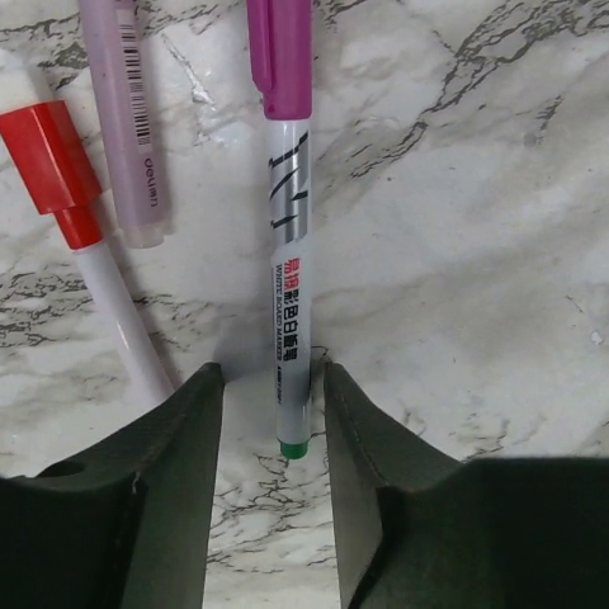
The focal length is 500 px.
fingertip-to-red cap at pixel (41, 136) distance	8.6cm
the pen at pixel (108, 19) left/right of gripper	left
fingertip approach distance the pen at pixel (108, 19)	3.1cm
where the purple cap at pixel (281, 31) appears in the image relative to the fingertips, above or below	above
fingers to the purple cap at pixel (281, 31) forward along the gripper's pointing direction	2.8cm
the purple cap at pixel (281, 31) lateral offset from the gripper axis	right: 0.3cm
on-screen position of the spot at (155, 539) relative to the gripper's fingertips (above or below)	below
